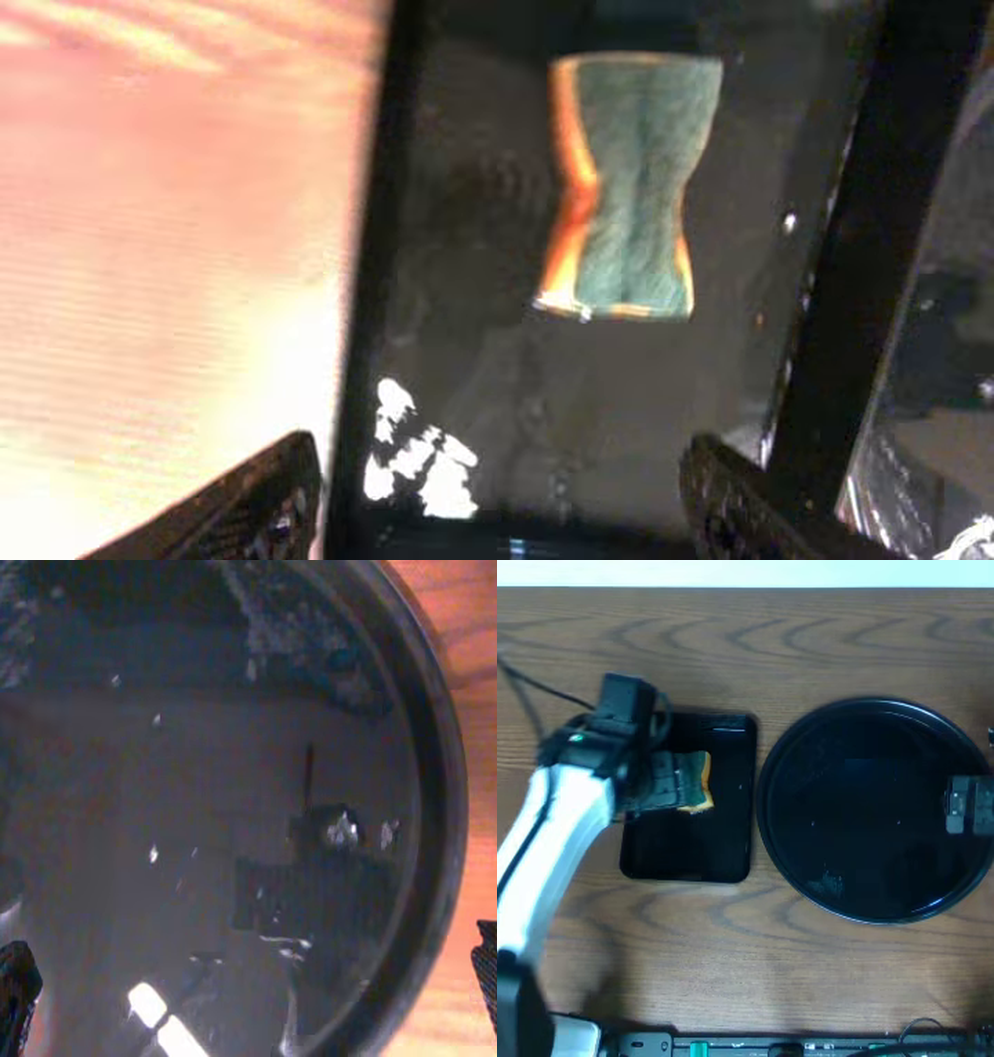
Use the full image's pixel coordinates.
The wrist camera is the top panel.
Is the closest approach of the TCP's axis to the green-and-yellow sponge seen at (630, 187) within 0.88 inches?
No
Range to the green-and-yellow sponge seen at (630, 187) in inches? Digits only.
6.6
